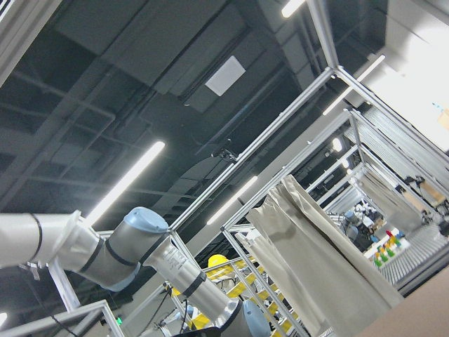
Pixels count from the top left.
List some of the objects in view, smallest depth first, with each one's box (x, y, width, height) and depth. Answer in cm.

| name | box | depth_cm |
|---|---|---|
| beige curtain | [247, 176, 156, 161] | 188.9 |
| beige curtain | [236, 230, 94, 107] | 220.1 |

